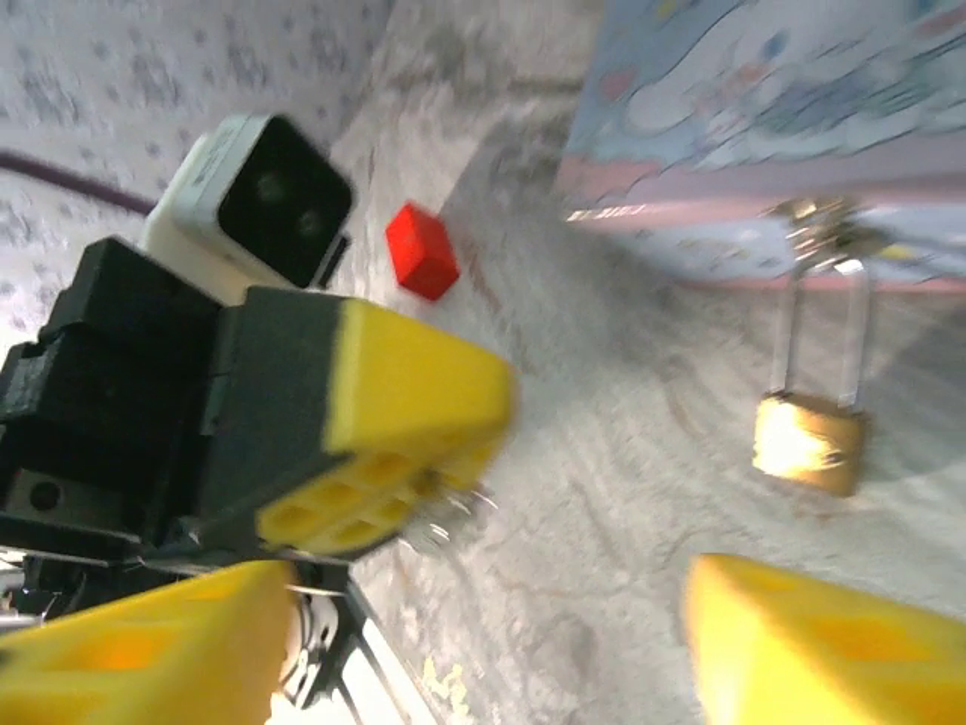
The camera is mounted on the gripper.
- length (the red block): 66 millimeters
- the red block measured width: 39 millimeters
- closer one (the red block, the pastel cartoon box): the pastel cartoon box
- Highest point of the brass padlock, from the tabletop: 63 millimeters
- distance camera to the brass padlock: 180 millimeters
